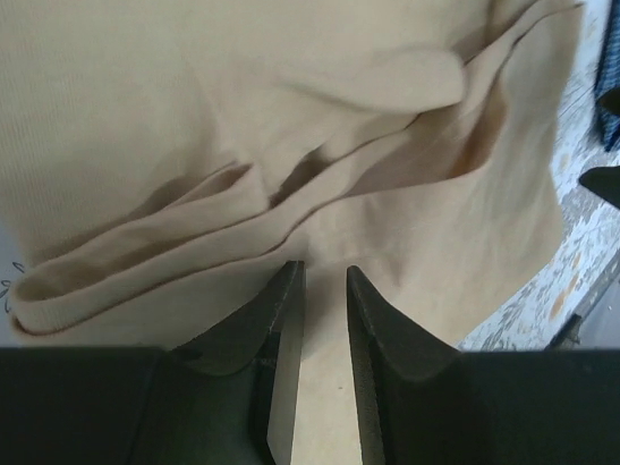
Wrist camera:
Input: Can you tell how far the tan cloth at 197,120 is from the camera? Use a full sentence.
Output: Seen from the camera, the tan cloth lies at a depth of 118 millimetres.
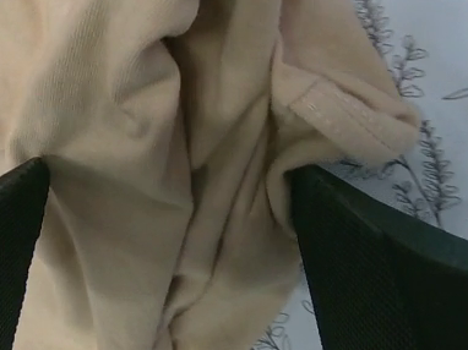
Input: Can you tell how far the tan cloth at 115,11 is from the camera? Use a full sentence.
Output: Seen from the camera, the tan cloth lies at a depth of 123 millimetres.
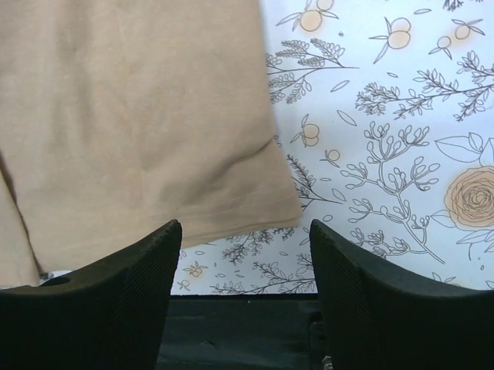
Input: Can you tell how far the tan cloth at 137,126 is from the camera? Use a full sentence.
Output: Seen from the camera, the tan cloth lies at a depth of 200 millimetres.
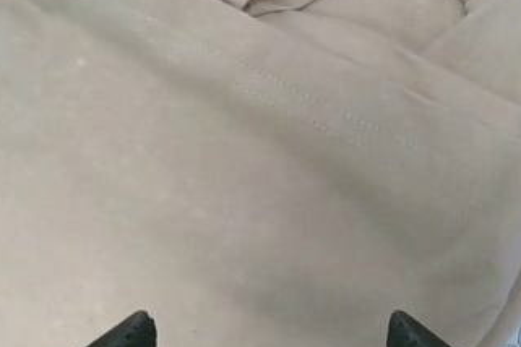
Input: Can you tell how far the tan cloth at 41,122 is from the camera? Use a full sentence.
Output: Seen from the camera, the tan cloth at 41,122 lies at a depth of 246 millimetres.
